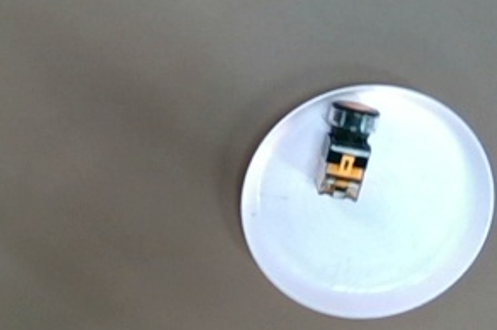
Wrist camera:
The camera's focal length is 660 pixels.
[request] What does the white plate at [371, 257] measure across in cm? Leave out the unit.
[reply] 18.7
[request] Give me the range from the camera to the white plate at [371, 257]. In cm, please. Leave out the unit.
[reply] 52.4
